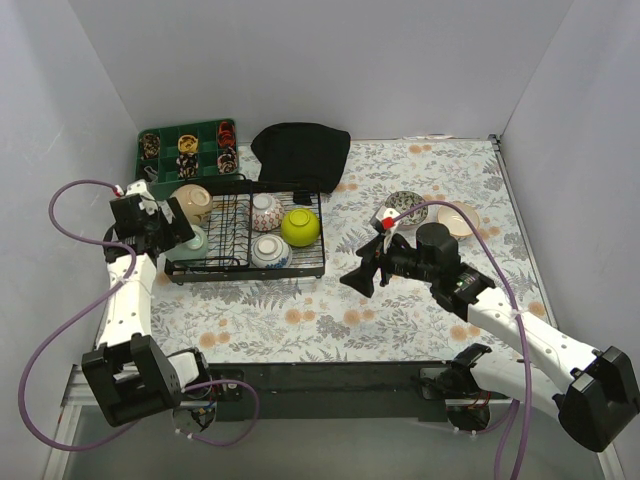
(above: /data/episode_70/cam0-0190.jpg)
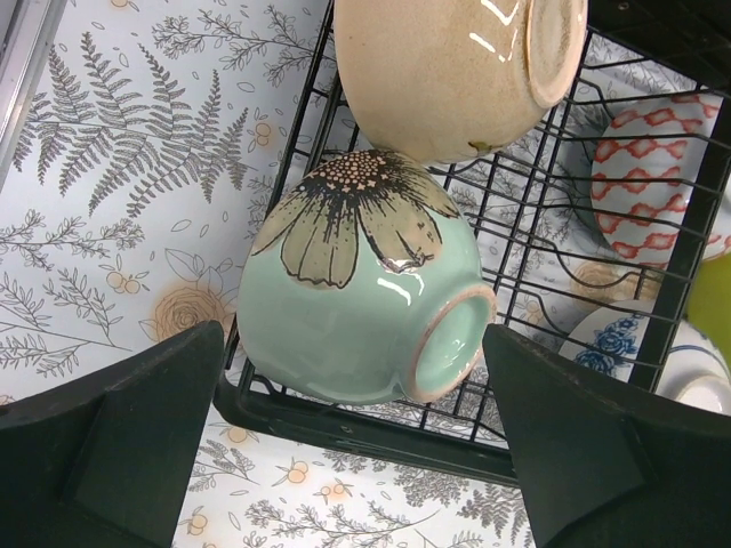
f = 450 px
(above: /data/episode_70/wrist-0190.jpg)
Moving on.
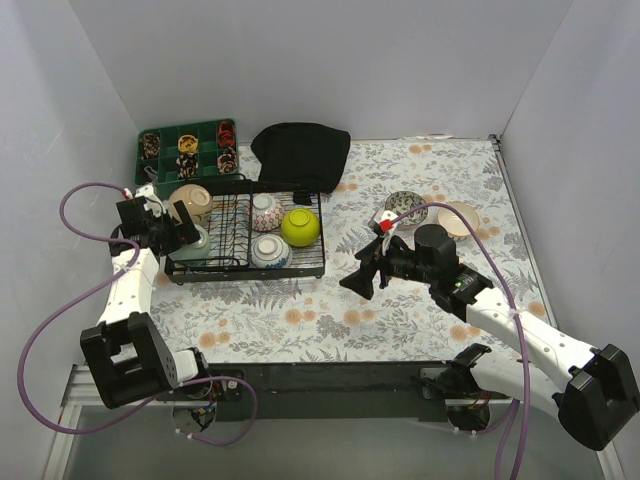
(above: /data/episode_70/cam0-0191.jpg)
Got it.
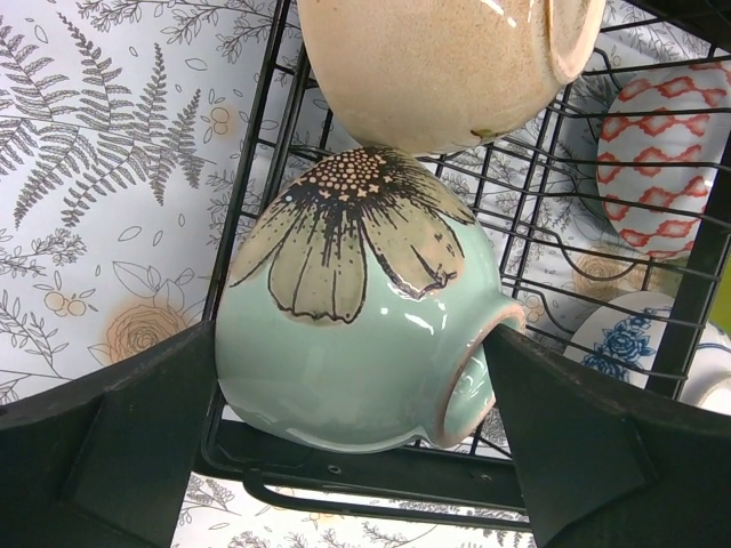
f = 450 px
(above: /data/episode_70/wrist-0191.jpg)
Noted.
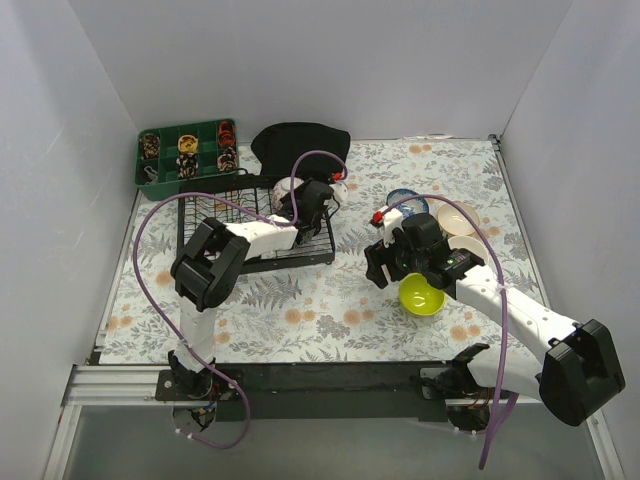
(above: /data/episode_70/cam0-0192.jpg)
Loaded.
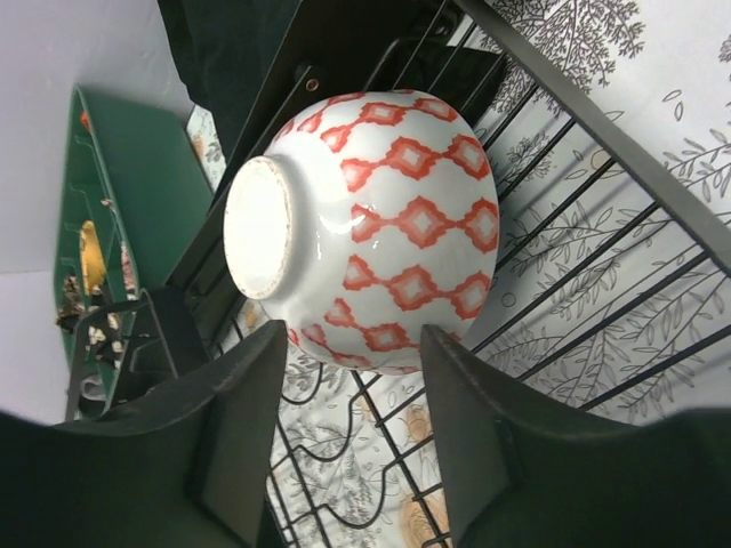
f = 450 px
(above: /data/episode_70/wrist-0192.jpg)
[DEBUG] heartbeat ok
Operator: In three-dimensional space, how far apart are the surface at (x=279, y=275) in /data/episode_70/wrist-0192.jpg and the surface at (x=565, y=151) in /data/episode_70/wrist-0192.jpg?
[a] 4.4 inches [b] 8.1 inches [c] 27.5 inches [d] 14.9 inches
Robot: [a] 4.4 inches
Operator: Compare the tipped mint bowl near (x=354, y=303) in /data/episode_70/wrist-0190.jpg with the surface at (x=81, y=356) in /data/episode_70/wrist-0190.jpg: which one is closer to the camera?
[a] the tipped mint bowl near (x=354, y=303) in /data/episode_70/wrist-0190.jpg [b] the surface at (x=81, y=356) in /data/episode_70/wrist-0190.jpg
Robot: [a] the tipped mint bowl near (x=354, y=303) in /data/episode_70/wrist-0190.jpg
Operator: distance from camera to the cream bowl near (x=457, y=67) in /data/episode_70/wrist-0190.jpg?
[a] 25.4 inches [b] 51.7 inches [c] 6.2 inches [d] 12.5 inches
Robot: [c] 6.2 inches
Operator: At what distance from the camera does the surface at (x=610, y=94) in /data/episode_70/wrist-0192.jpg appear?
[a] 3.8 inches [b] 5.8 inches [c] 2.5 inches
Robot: [b] 5.8 inches
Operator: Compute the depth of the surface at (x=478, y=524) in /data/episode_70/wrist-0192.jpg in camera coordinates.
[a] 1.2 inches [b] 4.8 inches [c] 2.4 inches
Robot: [c] 2.4 inches
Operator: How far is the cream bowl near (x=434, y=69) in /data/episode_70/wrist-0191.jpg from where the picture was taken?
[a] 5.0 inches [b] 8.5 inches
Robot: [a] 5.0 inches
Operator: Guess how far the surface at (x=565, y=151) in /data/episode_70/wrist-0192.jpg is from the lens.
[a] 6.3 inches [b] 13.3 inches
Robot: [a] 6.3 inches
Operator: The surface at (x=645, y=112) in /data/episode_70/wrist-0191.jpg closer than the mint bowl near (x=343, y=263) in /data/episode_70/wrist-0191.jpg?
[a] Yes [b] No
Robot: [b] No
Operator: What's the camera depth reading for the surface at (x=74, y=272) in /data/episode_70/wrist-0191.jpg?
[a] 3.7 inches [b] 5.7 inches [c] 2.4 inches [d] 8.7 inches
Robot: [d] 8.7 inches
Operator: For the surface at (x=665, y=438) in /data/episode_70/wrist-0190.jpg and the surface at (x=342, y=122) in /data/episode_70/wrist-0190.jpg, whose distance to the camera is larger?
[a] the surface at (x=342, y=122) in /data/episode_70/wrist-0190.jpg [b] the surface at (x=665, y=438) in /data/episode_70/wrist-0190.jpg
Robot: [a] the surface at (x=342, y=122) in /data/episode_70/wrist-0190.jpg
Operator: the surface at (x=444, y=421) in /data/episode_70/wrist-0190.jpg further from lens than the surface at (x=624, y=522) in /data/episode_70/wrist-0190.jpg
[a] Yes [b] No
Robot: [a] Yes
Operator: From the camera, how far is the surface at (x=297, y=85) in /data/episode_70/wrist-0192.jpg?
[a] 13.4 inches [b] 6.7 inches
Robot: [b] 6.7 inches
